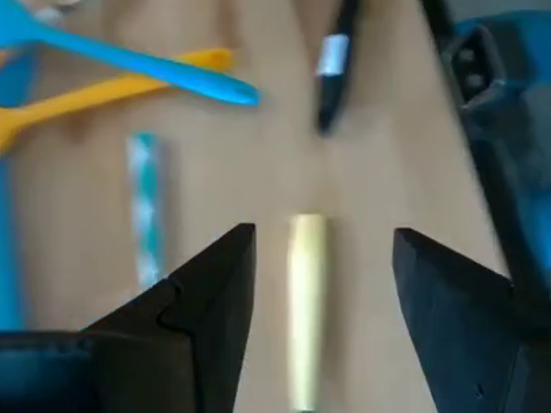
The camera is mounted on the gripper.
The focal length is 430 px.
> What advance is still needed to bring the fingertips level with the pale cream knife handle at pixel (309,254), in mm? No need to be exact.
130 mm
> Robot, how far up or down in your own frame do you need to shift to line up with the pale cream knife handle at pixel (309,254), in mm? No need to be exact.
76 mm down
